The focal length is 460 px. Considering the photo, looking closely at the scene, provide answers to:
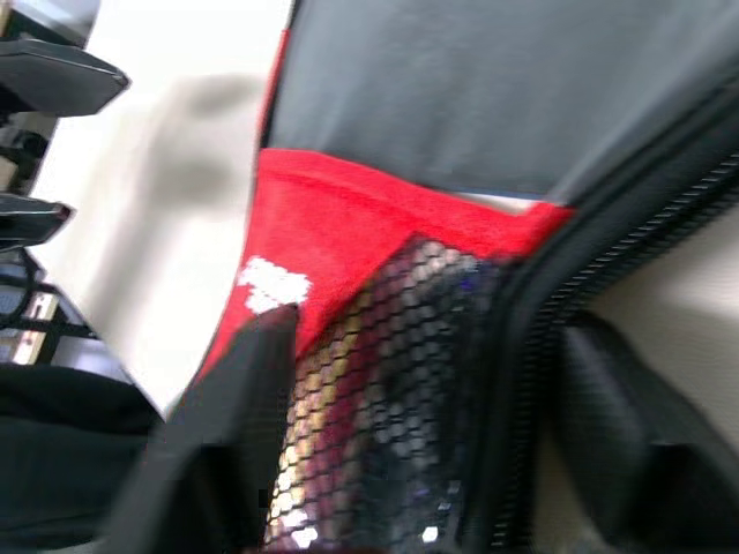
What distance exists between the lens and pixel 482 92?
0.103m

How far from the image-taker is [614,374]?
66mm

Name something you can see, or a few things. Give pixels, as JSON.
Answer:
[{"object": "mesh", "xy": [394, 381]}]

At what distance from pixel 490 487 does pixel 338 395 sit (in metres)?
0.034

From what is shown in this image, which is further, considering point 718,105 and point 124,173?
point 124,173

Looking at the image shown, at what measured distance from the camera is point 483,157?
101 mm

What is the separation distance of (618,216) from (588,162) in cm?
1.2

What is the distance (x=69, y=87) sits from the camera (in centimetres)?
17.5

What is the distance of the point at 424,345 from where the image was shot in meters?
0.088

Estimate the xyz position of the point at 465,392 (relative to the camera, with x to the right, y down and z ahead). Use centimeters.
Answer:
(1.9, 2.1, 8.3)

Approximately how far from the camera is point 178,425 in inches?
2.39

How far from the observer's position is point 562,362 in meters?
0.075

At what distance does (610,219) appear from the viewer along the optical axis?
7.7cm

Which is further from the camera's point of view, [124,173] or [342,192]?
[124,173]

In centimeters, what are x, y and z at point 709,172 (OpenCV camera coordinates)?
(5.3, -1.6, 6.9)

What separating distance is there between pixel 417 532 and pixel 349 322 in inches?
1.65

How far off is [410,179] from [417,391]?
5.4 cm

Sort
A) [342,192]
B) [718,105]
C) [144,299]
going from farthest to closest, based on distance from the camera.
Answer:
[144,299] → [342,192] → [718,105]
